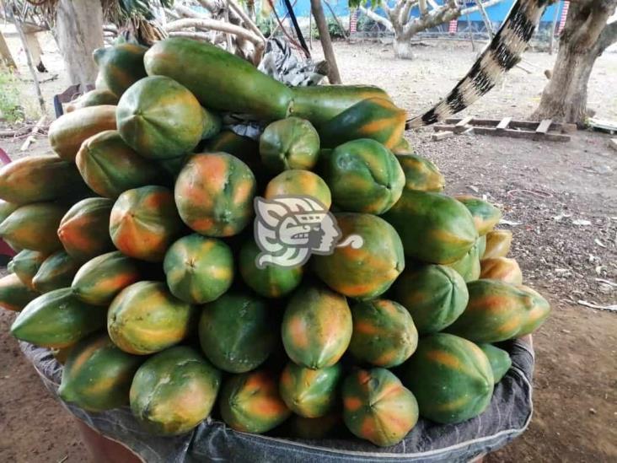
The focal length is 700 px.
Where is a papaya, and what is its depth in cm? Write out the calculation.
Pixel: (217, 78)
Edges: (150, 49), (288, 108)
Span in the image = sqrt((288 - 150)^2 + (108 - 49)^2) = 150 px
Actual span ≈ 28.8 cm
Depth = focal length * actual span / span in the image = 700 * 28.8 / 150 = 134.4 cm
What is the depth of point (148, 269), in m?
1.323
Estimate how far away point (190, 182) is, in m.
1.213
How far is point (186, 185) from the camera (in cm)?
121.5
